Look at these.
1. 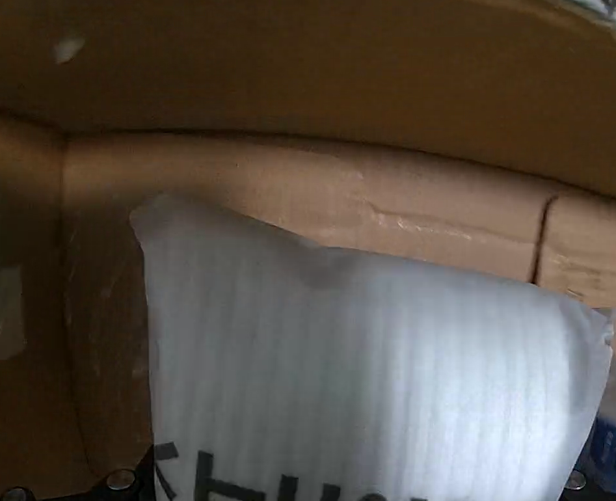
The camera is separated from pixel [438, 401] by 6.8 cm.
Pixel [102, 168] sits 15.3 cm from the camera.
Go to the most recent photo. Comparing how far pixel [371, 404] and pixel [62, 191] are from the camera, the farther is pixel [62, 191].
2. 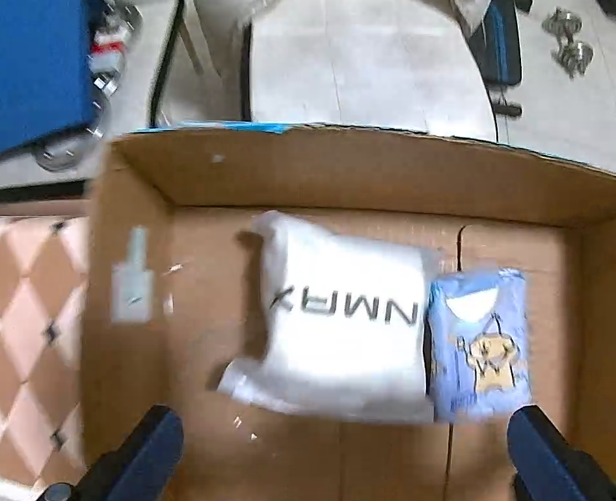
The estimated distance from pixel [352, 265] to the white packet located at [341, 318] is 3.0 cm.
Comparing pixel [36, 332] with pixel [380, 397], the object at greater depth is pixel [36, 332].
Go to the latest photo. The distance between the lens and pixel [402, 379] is 22.5 cm.
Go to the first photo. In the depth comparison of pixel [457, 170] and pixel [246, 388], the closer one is pixel [246, 388].
